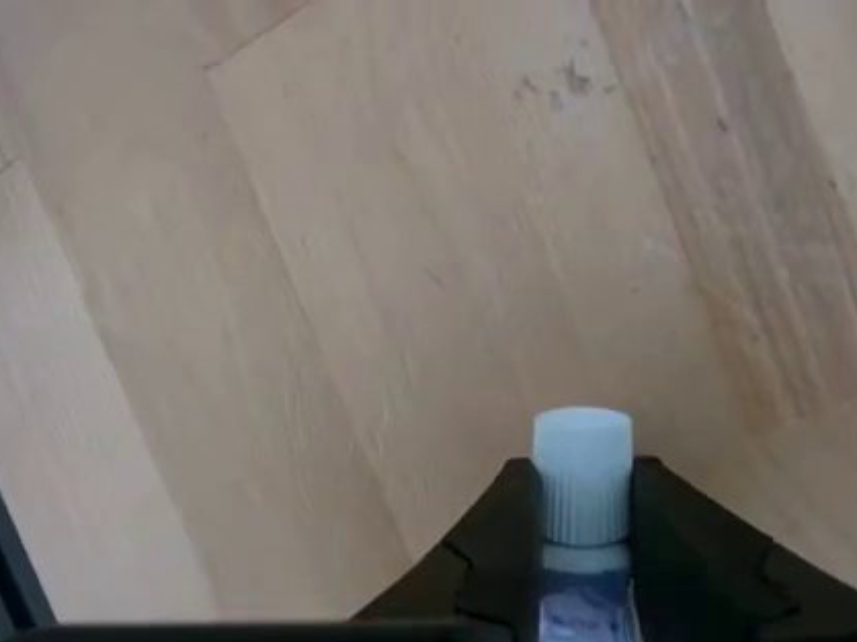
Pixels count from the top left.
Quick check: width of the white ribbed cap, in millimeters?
13 mm

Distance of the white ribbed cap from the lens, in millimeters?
94 mm

